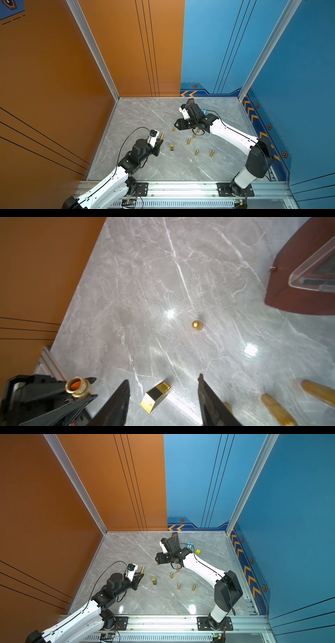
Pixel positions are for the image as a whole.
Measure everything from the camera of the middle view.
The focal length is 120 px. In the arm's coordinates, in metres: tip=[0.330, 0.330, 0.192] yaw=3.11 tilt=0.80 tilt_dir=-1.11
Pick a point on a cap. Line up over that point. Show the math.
Cap: pixel (197, 325)
Going straight down, the gripper lands at: (200, 362)
Offset right in the image ~ 0.003 m
Offset up in the image ~ 0.069 m
Image right, in the arm's axes = (cos(yaw), sin(yaw)) = (cos(3.11), sin(3.11)) = (-1.000, 0.032)
Image up, in the arm's axes = (-sin(yaw), cos(yaw)) = (-0.032, -1.000)
Move = offset right * image right + offset up * image up = 0.003 * (-1.000, 0.032) + 0.069 * (-0.032, -1.000) = (-0.005, -0.069) m
New position = tip + move = (0.330, 0.330) + (-0.005, -0.069) = (0.325, 0.261) m
Length of the move = sqrt((-0.005)**2 + (-0.069)**2) = 0.069 m
Lined up before the move (within 0.02 m)? 0.069 >= 0.02, so no
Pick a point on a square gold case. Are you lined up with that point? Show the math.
Square gold case: pixel (156, 398)
Going straight down, the gripper lands at: (200, 362)
Offset right in the image ~ -0.069 m
Offset up in the image ~ -0.054 m
Image right, in the arm's axes = (cos(yaw), sin(yaw)) = (cos(3.11), sin(3.11)) = (-1.000, 0.032)
Image up, in the arm's axes = (-sin(yaw), cos(yaw)) = (-0.032, -1.000)
Move = offset right * image right + offset up * image up = -0.069 * (-1.000, 0.032) + (-0.054) * (-0.032, -1.000) = (0.071, 0.052) m
New position = tip + move = (0.330, 0.330) + (0.071, 0.052) = (0.401, 0.382) m
Length of the move = sqrt(0.071**2 + 0.052**2) = 0.088 m
Lined up (within 0.02 m)? 0.088 >= 0.02, so no
